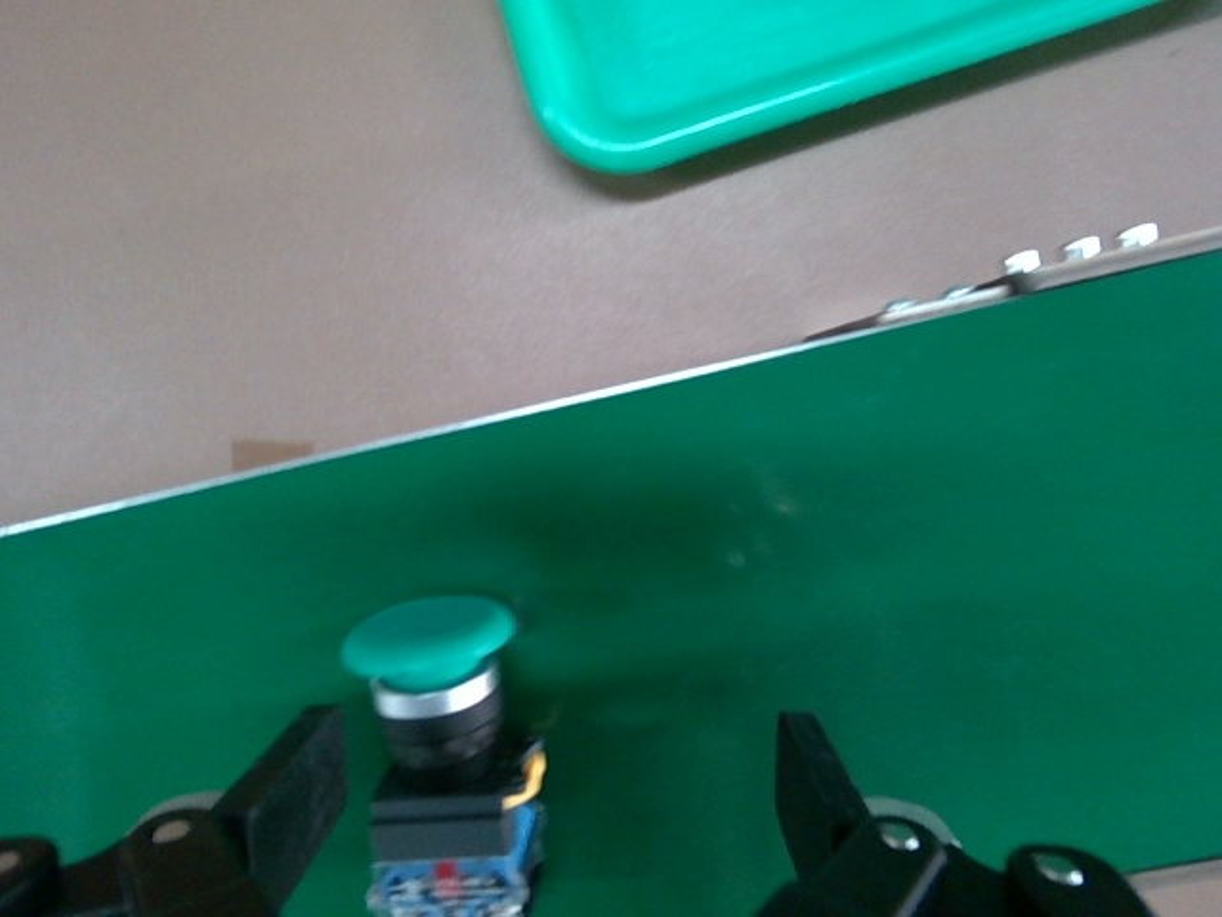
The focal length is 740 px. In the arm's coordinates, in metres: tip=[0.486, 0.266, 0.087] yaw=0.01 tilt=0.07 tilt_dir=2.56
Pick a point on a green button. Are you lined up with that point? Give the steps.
Green button: pixel (434, 715)
Spot straight below the gripper: (577, 691)
Offset right in the image ≈ -0.032 m
Offset up in the image ≈ 0.000 m
Image right, in the arm's axes = (cos(yaw), sin(yaw)) = (cos(0.01), sin(0.01)) = (1.000, 0.010)
Image up, in the arm's axes = (-sin(yaw), cos(yaw)) = (-0.010, 1.000)
Move = offset right · image right + offset up · image up = -0.032 · (1.000, 0.010) + 0.000 · (-0.010, 1.000) = (-0.032, 0.000) m
Target = tip + move = (0.486, 0.266) + (-0.032, 0.000) = (0.454, 0.266) m
Distance to move = √((-0.032)² + 0.000²) = 0.032 m
Lined up (within 0.02 m)? 0.032 ≥ 0.02, so no
